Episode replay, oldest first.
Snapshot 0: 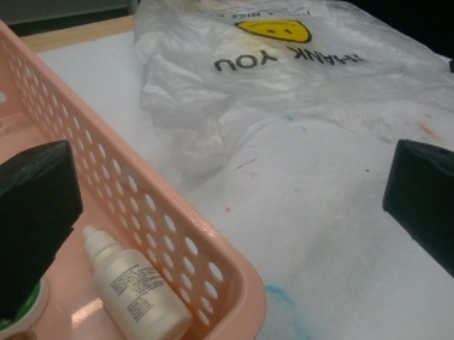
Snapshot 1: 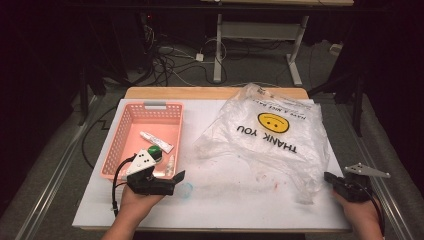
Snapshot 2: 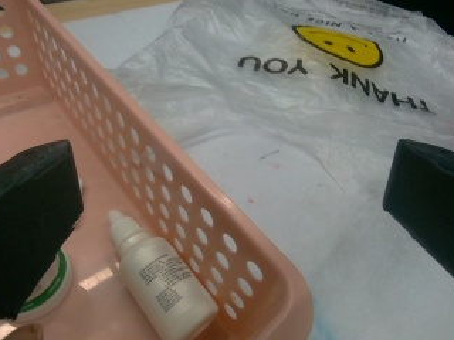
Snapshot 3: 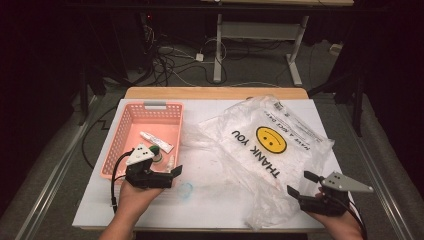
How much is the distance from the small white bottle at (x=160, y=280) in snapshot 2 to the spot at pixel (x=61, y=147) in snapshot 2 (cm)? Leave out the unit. 9.7
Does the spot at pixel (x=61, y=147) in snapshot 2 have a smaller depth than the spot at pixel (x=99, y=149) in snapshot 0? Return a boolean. true
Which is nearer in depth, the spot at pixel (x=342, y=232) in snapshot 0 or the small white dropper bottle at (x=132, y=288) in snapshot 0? small white dropper bottle at (x=132, y=288) in snapshot 0
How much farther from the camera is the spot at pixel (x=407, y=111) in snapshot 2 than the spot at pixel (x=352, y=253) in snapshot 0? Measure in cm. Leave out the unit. 12.0
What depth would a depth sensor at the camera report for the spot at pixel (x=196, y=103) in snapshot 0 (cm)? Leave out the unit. 31.2
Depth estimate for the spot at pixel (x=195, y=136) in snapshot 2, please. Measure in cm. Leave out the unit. 25.7
